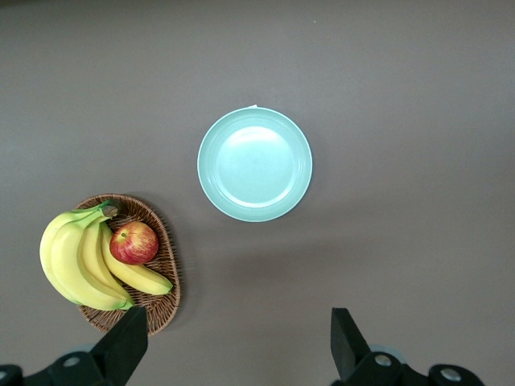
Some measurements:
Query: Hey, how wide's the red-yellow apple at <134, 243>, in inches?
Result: 3.0 inches.
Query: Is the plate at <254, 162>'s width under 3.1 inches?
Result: No.
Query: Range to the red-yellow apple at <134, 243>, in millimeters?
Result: 521 millimeters.
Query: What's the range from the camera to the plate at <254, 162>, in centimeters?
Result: 55.2 centimeters.
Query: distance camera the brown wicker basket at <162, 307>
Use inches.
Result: 23.0 inches.
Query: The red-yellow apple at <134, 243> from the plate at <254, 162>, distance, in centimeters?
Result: 24.5 centimeters.
